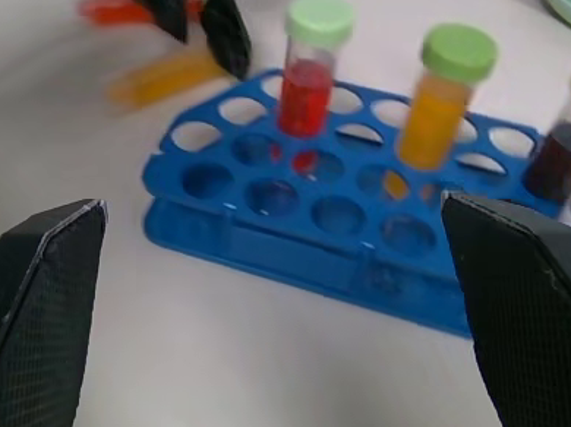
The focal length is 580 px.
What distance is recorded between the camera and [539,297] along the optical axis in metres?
0.08

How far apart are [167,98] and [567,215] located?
25.8cm

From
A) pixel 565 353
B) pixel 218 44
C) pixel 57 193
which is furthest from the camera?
pixel 218 44

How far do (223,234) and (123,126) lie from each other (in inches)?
5.04

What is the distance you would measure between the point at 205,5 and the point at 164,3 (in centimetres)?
2.9

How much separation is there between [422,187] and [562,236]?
23.7cm

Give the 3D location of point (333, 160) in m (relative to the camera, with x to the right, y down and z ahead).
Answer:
(0.026, -0.029, 0.320)

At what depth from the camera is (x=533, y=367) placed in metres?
0.08

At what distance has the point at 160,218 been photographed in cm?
32.2

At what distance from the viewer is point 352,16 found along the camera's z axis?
11.01 inches

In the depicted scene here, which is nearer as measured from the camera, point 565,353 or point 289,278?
point 565,353

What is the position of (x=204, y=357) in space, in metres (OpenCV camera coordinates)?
(-0.038, 0.068, 0.278)

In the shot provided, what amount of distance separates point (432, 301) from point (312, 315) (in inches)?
2.37

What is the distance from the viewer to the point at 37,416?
6.8 centimetres

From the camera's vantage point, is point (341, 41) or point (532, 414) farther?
point (341, 41)

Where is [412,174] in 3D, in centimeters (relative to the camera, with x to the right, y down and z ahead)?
(6.7, -2.1, 31.9)

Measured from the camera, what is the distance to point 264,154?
327 mm

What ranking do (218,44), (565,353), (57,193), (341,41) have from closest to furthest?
(565,353) < (341,41) < (57,193) < (218,44)

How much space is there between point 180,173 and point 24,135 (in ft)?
0.43

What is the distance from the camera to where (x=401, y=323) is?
307 mm

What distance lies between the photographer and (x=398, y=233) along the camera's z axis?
0.30 metres

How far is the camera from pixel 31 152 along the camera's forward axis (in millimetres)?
349

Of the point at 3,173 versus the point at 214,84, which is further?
the point at 214,84
